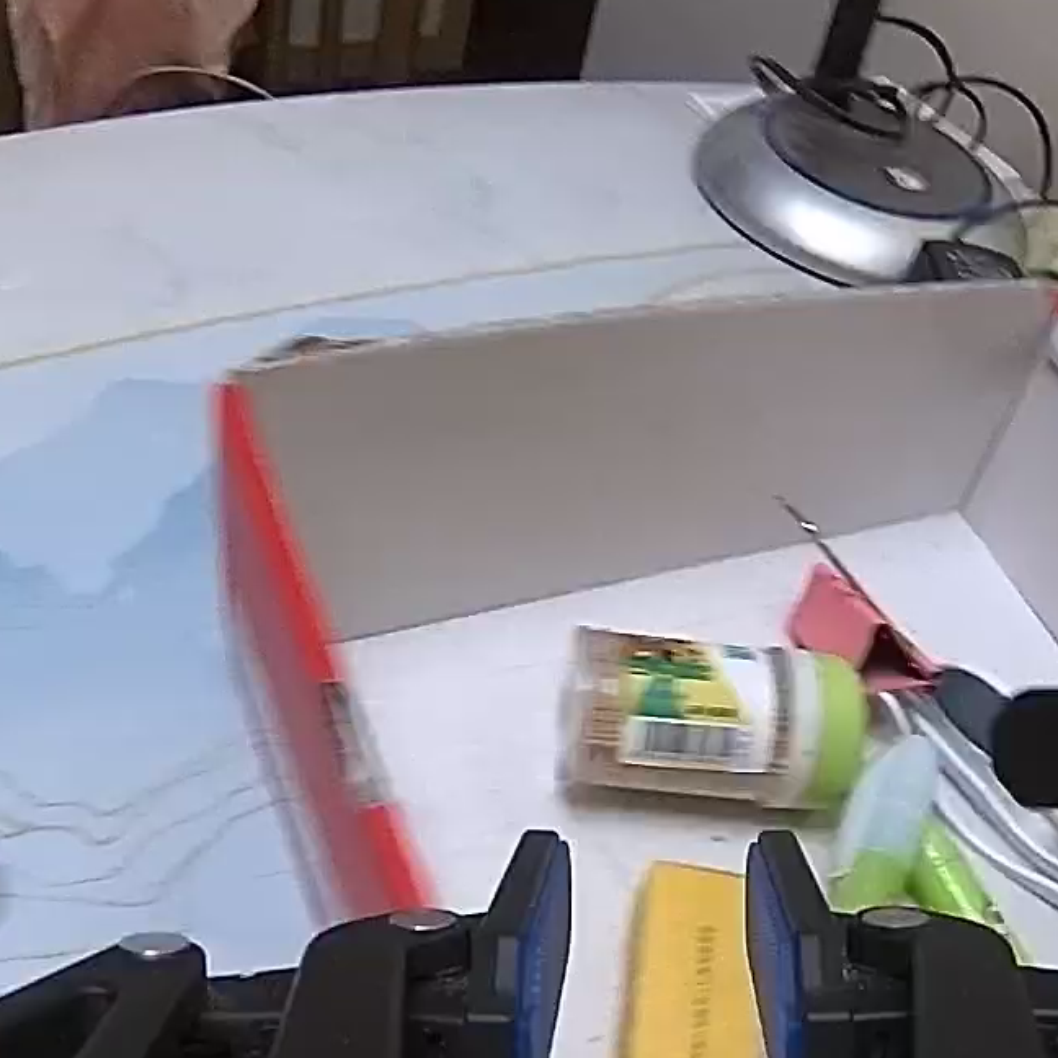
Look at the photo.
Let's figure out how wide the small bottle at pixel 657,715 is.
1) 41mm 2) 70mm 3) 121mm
1
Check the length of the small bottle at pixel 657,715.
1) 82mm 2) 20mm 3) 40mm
1
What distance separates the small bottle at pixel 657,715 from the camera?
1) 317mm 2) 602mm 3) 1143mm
1
